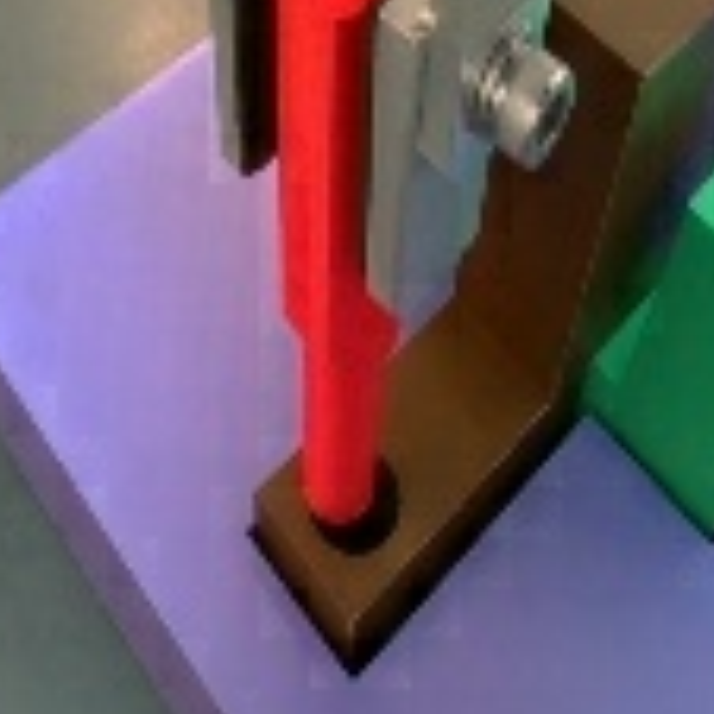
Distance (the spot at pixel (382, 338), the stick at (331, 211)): 0.03 m
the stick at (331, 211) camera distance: 0.15 m
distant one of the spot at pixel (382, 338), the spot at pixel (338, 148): the spot at pixel (382, 338)
